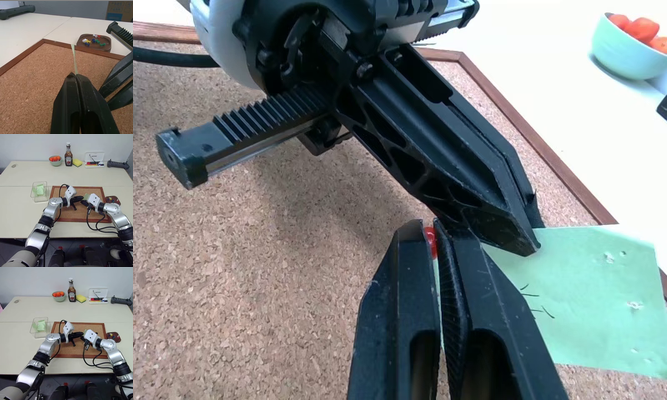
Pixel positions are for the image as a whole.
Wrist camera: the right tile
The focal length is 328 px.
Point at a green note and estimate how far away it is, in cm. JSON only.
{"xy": [575, 300], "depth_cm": 9.8}
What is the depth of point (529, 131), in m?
0.27
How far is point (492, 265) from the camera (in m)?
0.07
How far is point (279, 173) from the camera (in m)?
0.17
